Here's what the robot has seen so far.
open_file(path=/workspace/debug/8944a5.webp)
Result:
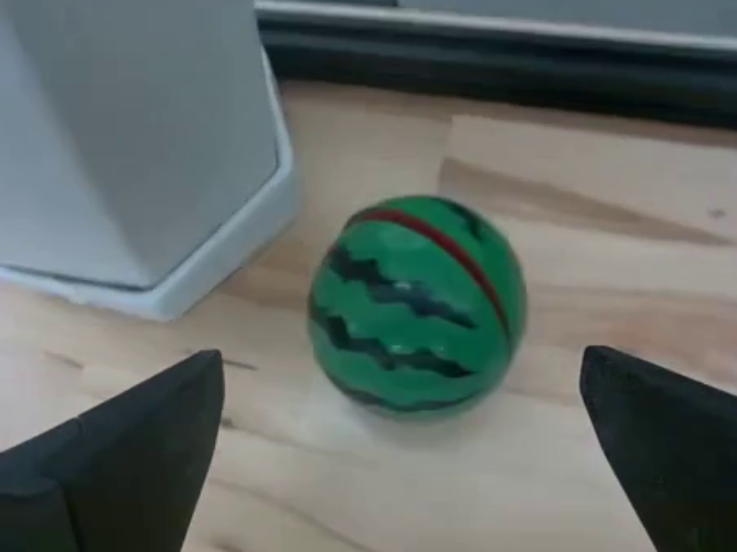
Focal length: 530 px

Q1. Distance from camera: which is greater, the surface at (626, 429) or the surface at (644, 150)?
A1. the surface at (644, 150)

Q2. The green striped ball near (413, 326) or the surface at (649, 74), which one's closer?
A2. the green striped ball near (413, 326)

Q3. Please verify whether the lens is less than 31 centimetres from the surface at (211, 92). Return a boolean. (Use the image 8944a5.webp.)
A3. true

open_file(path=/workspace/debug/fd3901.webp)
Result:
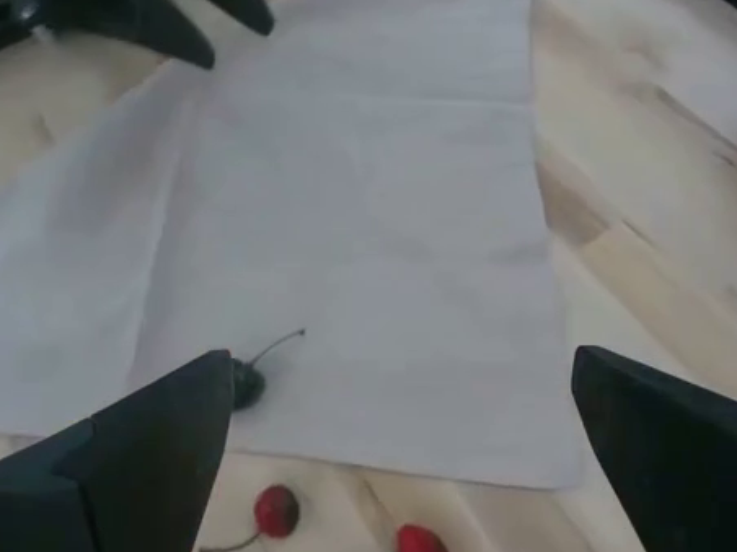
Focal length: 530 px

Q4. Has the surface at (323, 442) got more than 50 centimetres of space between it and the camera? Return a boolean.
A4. false

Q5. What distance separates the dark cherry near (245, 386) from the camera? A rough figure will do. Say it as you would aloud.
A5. twenty-six centimetres

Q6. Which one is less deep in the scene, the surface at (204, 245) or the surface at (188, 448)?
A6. the surface at (188, 448)

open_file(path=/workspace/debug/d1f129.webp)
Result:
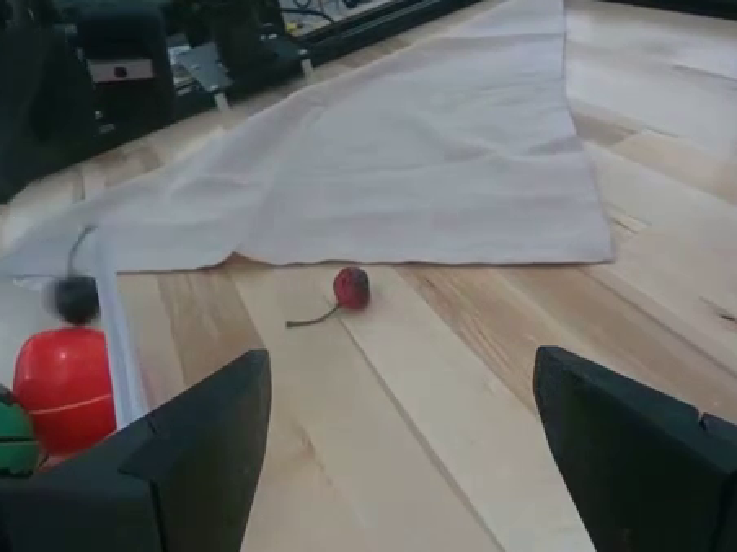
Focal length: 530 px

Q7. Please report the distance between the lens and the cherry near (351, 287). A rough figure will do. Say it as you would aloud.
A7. twenty-nine centimetres

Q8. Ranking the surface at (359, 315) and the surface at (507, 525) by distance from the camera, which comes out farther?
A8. the surface at (359, 315)

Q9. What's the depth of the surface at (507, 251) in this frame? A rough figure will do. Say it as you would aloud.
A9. thirty centimetres

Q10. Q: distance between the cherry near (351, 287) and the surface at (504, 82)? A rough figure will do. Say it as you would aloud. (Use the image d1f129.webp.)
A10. twenty-eight centimetres

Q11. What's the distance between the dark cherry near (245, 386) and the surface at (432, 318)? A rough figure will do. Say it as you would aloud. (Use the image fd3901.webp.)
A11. ten centimetres

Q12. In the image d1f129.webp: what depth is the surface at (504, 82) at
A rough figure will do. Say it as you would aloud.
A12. forty-seven centimetres

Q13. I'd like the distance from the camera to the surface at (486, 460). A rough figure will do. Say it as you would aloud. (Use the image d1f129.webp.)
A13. twenty-one centimetres

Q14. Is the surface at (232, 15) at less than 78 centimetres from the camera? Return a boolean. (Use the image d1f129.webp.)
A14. true

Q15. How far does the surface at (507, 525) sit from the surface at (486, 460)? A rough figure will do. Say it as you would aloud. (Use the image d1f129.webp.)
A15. three centimetres

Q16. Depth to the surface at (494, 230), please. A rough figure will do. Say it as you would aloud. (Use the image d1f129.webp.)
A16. thirty-two centimetres

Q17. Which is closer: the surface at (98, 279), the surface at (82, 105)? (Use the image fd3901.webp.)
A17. the surface at (98, 279)

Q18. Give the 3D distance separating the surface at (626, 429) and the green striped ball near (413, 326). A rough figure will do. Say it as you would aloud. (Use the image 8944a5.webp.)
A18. six centimetres

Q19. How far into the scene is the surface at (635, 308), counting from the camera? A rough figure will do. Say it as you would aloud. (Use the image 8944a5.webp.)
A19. eighteen centimetres

